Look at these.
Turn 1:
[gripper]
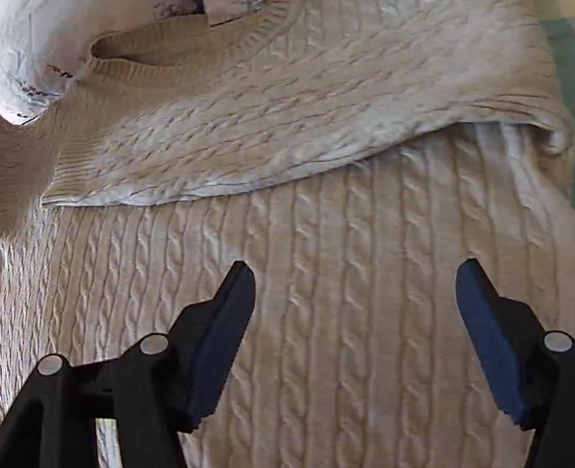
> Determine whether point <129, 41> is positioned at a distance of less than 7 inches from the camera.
nope
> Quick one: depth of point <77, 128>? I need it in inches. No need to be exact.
around 11 inches
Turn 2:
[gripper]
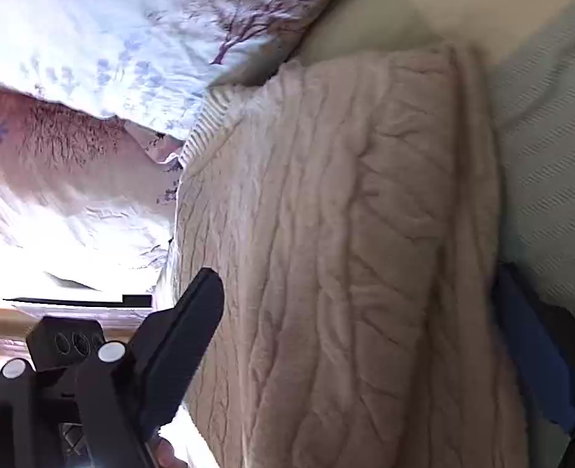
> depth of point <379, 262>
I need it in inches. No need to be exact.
around 4 inches
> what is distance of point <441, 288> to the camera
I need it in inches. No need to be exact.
around 4 inches
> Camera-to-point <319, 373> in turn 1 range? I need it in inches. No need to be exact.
around 6 inches
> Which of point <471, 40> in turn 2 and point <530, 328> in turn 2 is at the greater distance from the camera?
point <471, 40> in turn 2
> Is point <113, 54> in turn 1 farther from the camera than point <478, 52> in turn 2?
yep
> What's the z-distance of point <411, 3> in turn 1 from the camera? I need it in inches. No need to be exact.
around 8 inches
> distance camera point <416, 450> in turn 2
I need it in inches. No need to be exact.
around 4 inches
